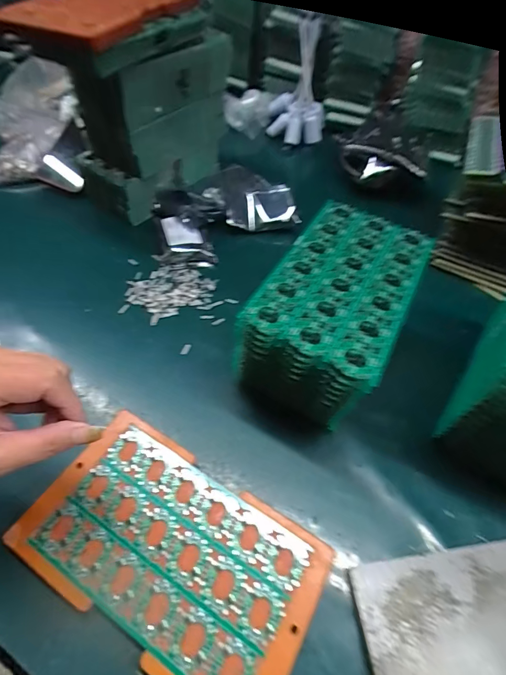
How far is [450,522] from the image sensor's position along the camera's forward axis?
338 millimetres

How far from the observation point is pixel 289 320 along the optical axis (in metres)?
0.299

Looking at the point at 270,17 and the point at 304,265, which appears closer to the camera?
the point at 304,265

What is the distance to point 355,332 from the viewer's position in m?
0.299

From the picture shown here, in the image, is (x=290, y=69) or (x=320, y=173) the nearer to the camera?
(x=320, y=173)

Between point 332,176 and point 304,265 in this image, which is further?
point 332,176

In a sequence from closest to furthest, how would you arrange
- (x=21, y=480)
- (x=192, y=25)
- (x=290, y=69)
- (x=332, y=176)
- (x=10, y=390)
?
(x=10, y=390), (x=21, y=480), (x=192, y=25), (x=332, y=176), (x=290, y=69)

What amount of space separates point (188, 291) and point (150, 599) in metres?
0.342

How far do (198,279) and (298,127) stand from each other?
1.539 feet

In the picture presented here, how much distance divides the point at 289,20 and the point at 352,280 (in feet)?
2.887

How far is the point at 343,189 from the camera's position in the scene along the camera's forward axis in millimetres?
697

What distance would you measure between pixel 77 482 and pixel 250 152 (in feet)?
2.528

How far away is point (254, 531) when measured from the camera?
31.0cm

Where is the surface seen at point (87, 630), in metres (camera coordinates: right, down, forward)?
(-0.123, 0.218, 0.269)

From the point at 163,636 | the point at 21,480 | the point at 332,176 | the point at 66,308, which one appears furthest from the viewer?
the point at 332,176

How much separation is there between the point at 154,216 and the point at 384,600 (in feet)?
1.869

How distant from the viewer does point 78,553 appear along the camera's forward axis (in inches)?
11.53

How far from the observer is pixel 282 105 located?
0.784 meters

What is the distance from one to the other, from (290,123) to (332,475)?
0.711m

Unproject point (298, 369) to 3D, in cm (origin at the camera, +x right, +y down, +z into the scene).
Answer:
(4.1, 2.8, 32.1)

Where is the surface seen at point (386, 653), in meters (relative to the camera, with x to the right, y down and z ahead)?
(0.099, 0.235, 0.269)

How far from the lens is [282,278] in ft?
1.087

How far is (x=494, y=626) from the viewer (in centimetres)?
28.1
